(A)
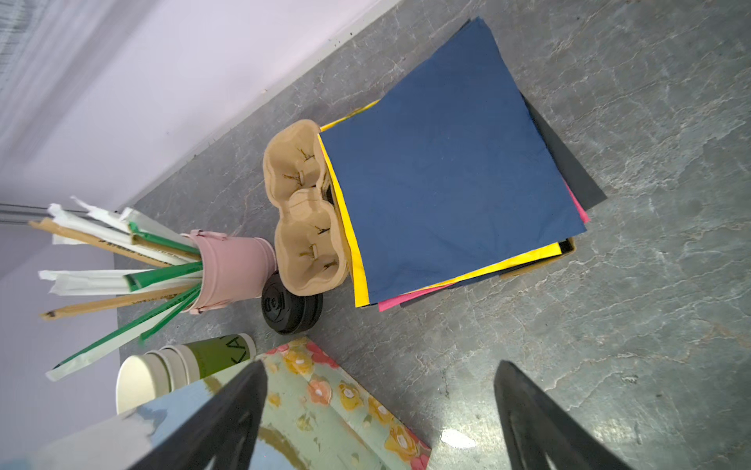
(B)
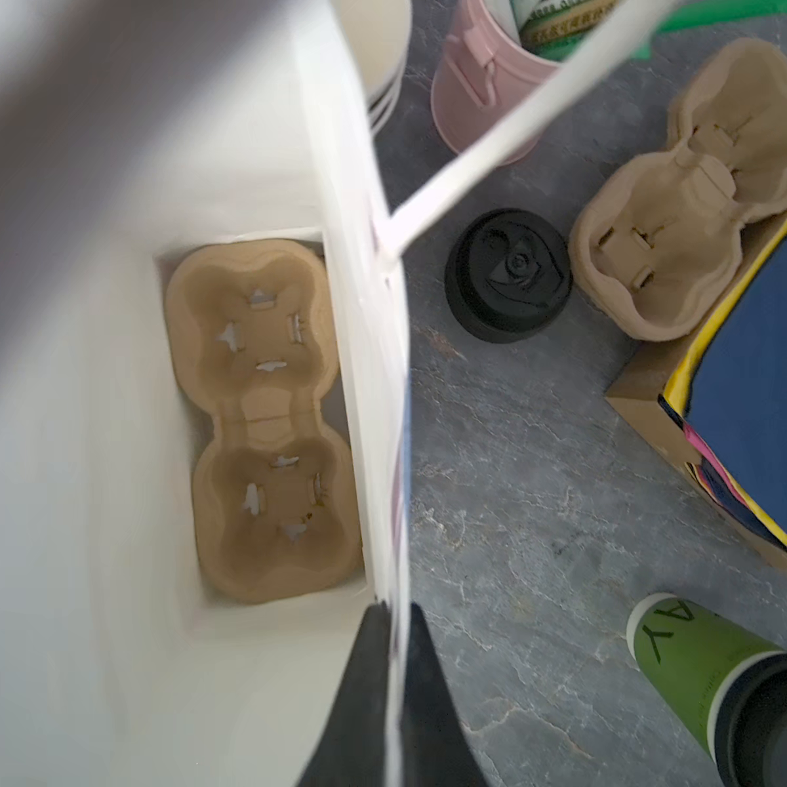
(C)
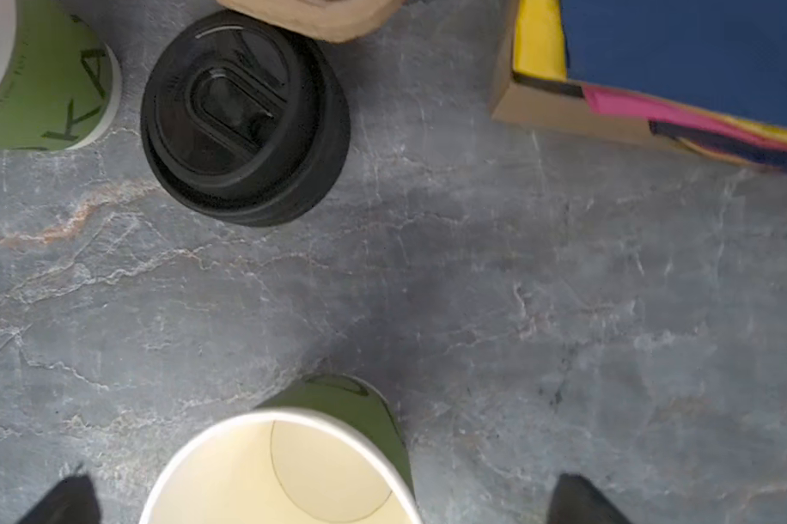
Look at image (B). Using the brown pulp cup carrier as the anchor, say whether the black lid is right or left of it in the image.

left

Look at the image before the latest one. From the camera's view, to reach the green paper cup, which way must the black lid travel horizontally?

right

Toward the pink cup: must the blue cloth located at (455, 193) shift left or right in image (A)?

left

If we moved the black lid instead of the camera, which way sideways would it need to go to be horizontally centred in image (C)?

right

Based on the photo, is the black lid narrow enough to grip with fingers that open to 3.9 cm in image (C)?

no

